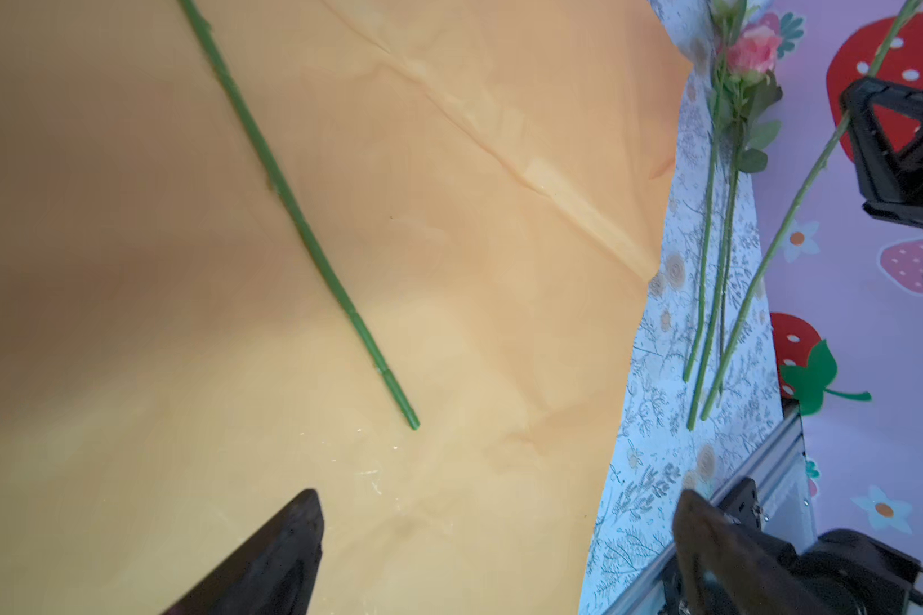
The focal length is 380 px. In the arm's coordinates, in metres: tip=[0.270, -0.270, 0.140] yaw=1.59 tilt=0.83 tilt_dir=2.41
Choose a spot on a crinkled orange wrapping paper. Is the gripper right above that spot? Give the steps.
Crinkled orange wrapping paper: at (461, 78)
Going straight down, the gripper lands at: (345, 419)
Gap right in the picture ≈ 0.065 m
Gap up in the picture ≈ 0.200 m
Picture right, in the arm's axes = (cos(yaw), sin(yaw)) = (cos(1.59), sin(1.59)) = (-0.019, 1.000)
Picture up, in the arm's axes = (-sin(yaw), cos(yaw)) = (-1.000, -0.019)
Move = gap right * picture right + gap up * picture up = 0.065 * (-0.019, 1.000) + 0.200 * (-1.000, -0.019) = (-0.201, 0.061) m
Target = tip + move = (0.270, -0.270) + (-0.201, 0.061) = (0.069, -0.209) m
Length of the move = sqrt((-0.201)^2 + 0.061^2) = 0.210 m
Lined up (within 0.02 m)? 0.210 >= 0.02, so no
